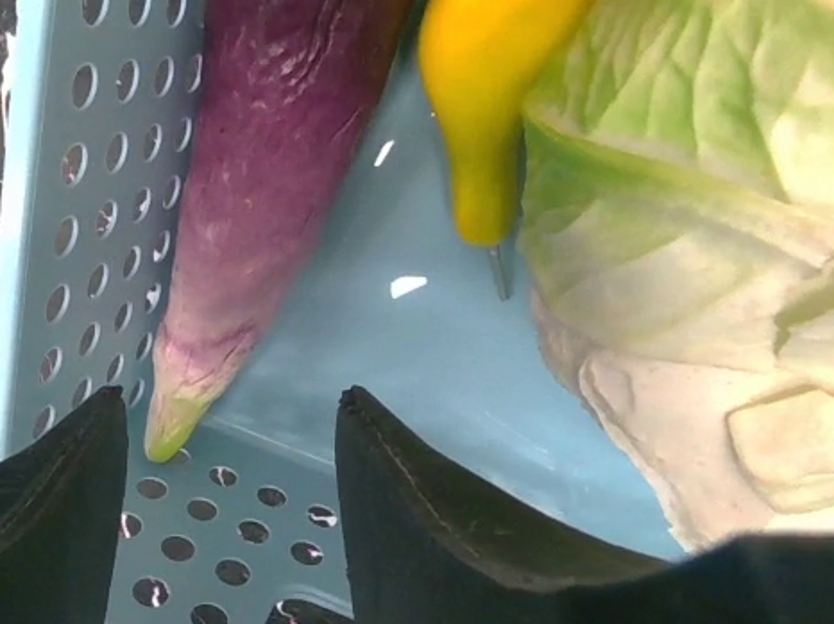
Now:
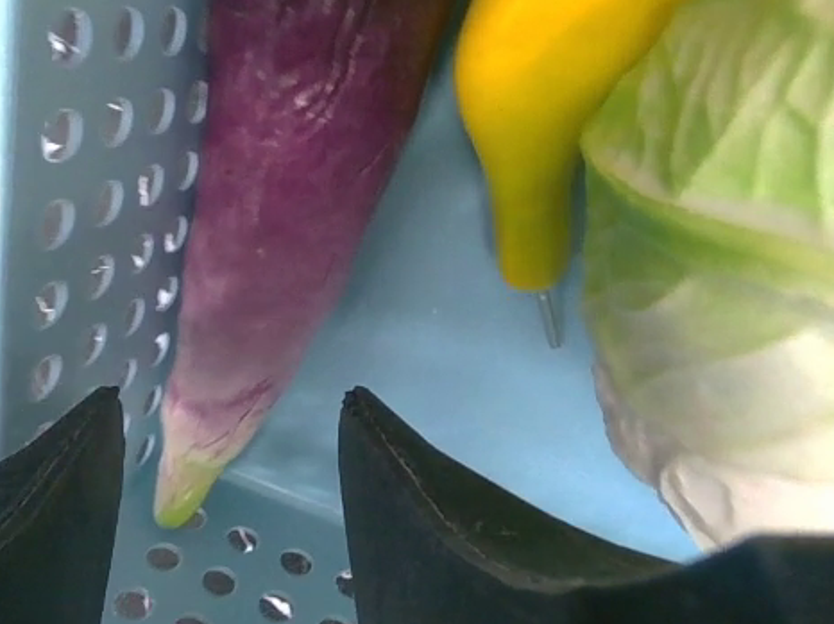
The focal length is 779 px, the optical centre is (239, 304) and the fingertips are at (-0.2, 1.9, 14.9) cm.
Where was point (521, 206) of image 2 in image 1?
[474, 166]
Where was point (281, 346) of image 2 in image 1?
[264, 289]
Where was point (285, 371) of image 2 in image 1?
[267, 313]
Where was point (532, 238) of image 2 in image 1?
[484, 196]
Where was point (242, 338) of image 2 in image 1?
[229, 283]
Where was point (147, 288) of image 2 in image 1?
[146, 236]
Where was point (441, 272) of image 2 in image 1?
[405, 231]
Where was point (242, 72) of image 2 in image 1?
[236, 42]
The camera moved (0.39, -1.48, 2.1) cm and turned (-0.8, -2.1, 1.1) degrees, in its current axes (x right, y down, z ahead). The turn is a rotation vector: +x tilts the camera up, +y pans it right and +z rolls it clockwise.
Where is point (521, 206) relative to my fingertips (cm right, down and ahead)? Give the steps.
In image 1: (474, 166)
Lens distortion: small
With the camera's turn undone = (474, 166) rotated by (0.8, 2.1, -1.1) degrees = (503, 148)
Disparity in y = 148 - 206 = -58 px
Pixels from centre = 148 - 304 = -156 px
Depth = (focal length * move down - pixels from centre * move ahead) / disparity = (779 * (-1.48) - (-156) * 2.1) / (-58) = (-1152.92 - (-327.6)) / (-58) = -825.32 / (-58) = 14.2 cm
Right of the camera = (x - centre x) * depth / focal length = (521 - 239) * 14.2 / 779 = 5.1 cm
Down from the camera = (y - centre y) * depth / focal length = (206 - 304) * 14.2 / 779 = -1.8 cm
Offset = (right, down, depth) - fingertips = (5.1, -1.8, 14.2) - (-0.2, 1.9, 14.9) = (5.3, -3.7, -0.7) cm
Between the fingers? no
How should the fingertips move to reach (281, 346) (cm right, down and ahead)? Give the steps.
In image 1: (264, 289)
Lens distortion: small
With the camera's turn undone = (264, 289) rotated by (0.8, 2.1, -1.1) degrees = (292, 277)
Disparity in y = 277 - 346 = -69 px
Pixels from centre = 277 - 304 = -27 px
Depth = (focal length * move down - pixels from centre * move ahead) / disparity = (779 * (-1.48) - (-27) * 2.1) / (-69) = (-1152.92 - (-56.7)) / (-69) = -1096.22 / (-69) = 15.9 cm
Right of the camera = (x - centre x) * depth / focal length = (281 - 239) * 15.9 / 779 = 0.9 cm
Down from the camera = (y - centre y) * depth / focal length = (346 - 304) * 15.9 / 779 = 0.9 cm
Offset = (right, down, depth) - fingertips = (0.9, 0.9, 15.9) - (-0.2, 1.9, 14.9) = (1.1, -1.0, 1.0) cm
Between the fingers? maybe
